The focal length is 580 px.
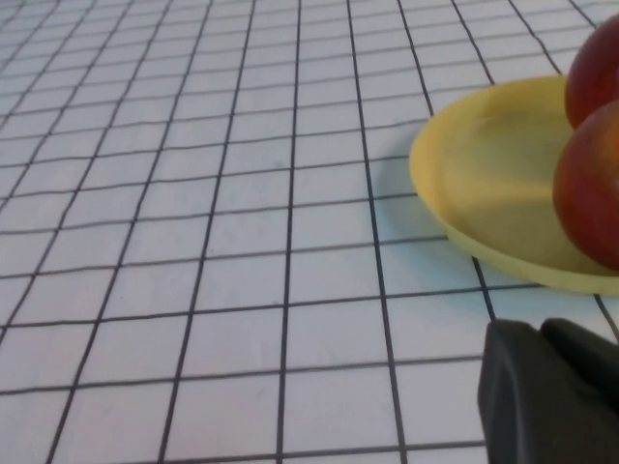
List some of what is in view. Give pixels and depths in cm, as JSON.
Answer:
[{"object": "yellow plate", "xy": [484, 185], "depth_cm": 34.0}]

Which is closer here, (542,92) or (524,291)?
(524,291)

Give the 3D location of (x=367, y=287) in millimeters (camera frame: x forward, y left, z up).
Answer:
(298, -31, -25)

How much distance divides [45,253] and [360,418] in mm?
226

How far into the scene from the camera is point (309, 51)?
51.4cm

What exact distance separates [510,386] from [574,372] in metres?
0.011

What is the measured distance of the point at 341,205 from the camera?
1.151 feet

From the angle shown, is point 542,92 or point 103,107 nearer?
point 542,92

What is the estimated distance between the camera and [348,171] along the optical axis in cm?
37.5

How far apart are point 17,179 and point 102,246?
0.125 meters

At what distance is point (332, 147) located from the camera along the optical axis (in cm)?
39.8

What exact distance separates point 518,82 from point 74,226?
301mm

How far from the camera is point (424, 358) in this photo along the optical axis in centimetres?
26.2

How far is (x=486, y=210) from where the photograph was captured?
324 mm

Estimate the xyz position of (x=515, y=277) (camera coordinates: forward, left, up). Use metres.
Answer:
(0.287, -0.102, -0.019)

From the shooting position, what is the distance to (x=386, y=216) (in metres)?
0.337

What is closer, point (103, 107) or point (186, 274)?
point (186, 274)

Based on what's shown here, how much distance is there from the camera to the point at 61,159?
17.54 inches
